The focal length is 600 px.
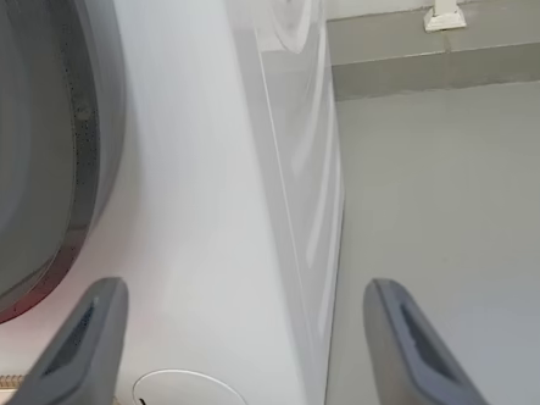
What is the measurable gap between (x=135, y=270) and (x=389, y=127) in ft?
2.308

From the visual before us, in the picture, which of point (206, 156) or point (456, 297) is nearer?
point (206, 156)

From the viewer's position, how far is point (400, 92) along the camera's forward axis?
1095 millimetres

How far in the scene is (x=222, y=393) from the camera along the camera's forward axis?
19.49 inches

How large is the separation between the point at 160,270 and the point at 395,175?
569 mm

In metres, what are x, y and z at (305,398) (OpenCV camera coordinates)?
(0.028, 0.159, 0.484)

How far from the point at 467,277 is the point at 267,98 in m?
0.431

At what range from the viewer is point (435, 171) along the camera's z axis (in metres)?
0.906

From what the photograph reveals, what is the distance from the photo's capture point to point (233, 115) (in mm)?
338

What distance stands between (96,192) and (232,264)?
113 mm

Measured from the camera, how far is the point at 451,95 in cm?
109.2

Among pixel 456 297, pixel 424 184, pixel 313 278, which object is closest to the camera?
pixel 313 278

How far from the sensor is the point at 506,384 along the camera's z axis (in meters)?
0.576

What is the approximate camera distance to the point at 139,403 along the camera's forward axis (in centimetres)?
52.3

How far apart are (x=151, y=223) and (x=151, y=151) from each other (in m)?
0.057

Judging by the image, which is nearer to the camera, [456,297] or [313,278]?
[313,278]

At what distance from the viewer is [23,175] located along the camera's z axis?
13.36 inches

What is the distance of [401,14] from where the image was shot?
1.174m

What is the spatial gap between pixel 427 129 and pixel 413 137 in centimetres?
3.0

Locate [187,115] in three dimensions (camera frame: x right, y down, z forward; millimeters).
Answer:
(-48, -51, 342)

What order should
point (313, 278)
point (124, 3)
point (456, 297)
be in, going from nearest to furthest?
point (124, 3), point (313, 278), point (456, 297)

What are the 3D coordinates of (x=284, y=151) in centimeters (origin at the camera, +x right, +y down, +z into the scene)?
(1.0, -3.6, 42.0)
